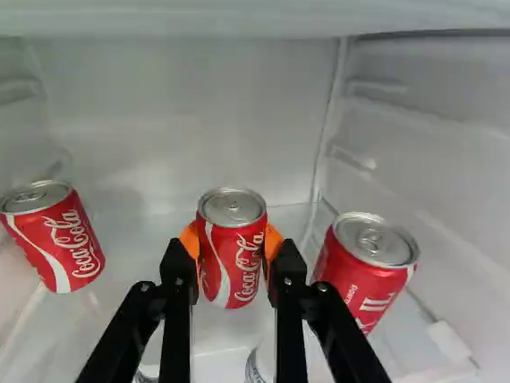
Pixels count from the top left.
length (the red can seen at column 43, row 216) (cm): 11.1
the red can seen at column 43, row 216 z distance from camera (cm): 17.2
